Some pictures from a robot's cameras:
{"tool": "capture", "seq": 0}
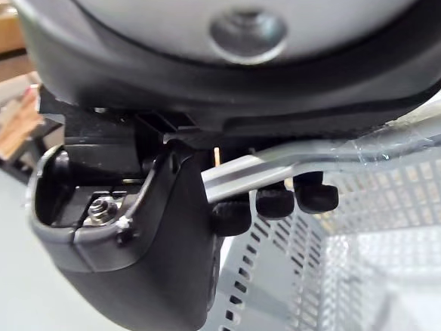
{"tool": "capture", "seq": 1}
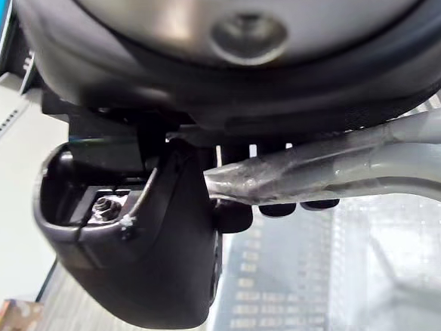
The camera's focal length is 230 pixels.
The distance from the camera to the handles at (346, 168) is seven centimetres.
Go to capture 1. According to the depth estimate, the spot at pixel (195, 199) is seven centimetres from the camera.
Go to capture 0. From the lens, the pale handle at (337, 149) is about nine centimetres away.
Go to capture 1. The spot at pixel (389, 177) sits six centimetres from the camera.
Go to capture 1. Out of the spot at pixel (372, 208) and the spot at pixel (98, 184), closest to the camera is the spot at pixel (98, 184).
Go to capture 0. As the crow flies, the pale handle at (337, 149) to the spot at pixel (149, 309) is nine centimetres.
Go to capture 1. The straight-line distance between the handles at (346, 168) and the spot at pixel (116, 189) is seven centimetres.
